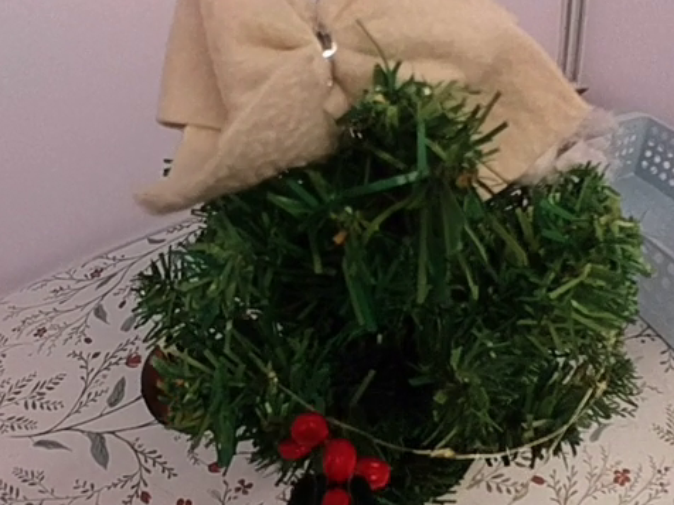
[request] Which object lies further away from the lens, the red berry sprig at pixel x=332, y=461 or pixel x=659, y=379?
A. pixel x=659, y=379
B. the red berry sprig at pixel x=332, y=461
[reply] A
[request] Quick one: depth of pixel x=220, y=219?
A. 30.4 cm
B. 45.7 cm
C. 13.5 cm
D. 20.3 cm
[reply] C
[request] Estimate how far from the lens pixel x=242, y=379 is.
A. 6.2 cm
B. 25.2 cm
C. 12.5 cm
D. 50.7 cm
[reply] C
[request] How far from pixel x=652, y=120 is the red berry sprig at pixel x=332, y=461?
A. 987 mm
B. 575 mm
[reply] B
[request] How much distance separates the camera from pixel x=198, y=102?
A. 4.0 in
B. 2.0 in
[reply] A
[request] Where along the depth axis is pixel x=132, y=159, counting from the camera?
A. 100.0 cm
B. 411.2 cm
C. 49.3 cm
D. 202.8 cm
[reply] C
